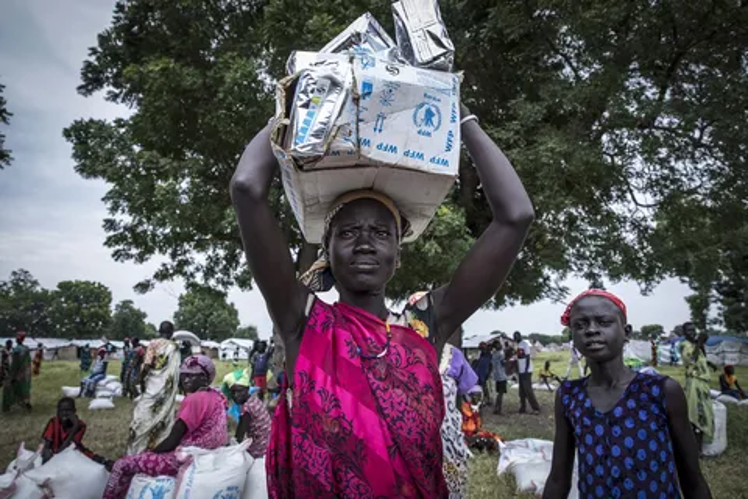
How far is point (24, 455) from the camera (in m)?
4.178
